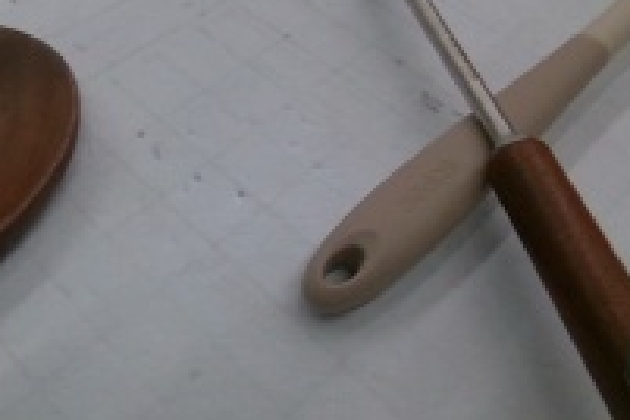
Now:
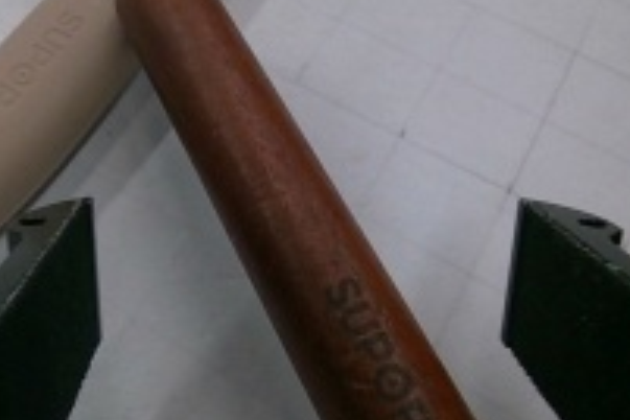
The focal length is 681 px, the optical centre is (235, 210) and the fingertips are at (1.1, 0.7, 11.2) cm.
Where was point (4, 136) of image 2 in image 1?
[402, 231]
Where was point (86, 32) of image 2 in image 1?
[460, 176]
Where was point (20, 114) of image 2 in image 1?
[413, 219]
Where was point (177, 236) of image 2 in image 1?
[496, 324]
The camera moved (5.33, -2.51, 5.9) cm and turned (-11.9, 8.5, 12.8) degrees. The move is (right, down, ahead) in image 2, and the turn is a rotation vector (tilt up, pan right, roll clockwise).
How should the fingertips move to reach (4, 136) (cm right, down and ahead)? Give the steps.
In image 1: (402, 231)
Lens distortion: small
With the camera's turn undone = (402, 231) rotated by (11.9, -8.5, -12.8) degrees = (285, 64)
Shift in x = 285 − 4 = 281 px
Pixels from centre = 285 − 235 = 50 px
Depth = (focal length × move right − pixels from centre × move ahead) ÷ shift = (681 × 5.33 − 50 × 5.9) ÷ 281 = (3629.73 − 295) ÷ 281 = 3334.73 ÷ 281 = 11.9 cm
Right of the camera = (x − centre x) × depth ÷ focal length = (4 − 235) × 11.9 ÷ 681 = -4.0 cm
Down from the camera = (y − centre y) × depth ÷ focal length = (136 − 210) × 11.9 ÷ 681 = -1.3 cm
From the fingertips = (right, down, depth) − fingertips = (-4.0, -1.3, 11.9) − (1.1, 0.7, 11.2) = (-5.1, -2.0, 0.7) cm
If I closed now, would that point be between the fingertips? no
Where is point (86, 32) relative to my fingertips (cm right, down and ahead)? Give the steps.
In image 1: (460, 176)
Lens distortion: small
With the camera's turn undone = (460, 176) rotated by (11.9, -8.5, -12.8) degrees = (331, -3)
Shift in x = 331 − 86 = 245 px
Pixels from centre = 331 − 235 = 96 px
Depth = (focal length × move right − pixels from centre × move ahead) ÷ shift = (681 × 5.33 − 96 × 5.9) ÷ 245 = (3629.73 − 566.4) ÷ 245 = 3063.33 ÷ 245 = 12.5 cm
Right of the camera = (x − centre x) × depth ÷ focal length = (86 − 235) × 12.5 ÷ 681 = -2.7 cm
Down from the camera = (y − centre y) × depth ÷ focal length = (32 − 210) × 12.5 ÷ 681 = -3.3 cm
From the fingertips = (right, down, depth) − fingertips = (-2.7, -3.3, 12.5) − (1.1, 0.7, 11.2) = (-3.8, -4.0, 1.3) cm
If I closed now, would that point be between the fingertips? no
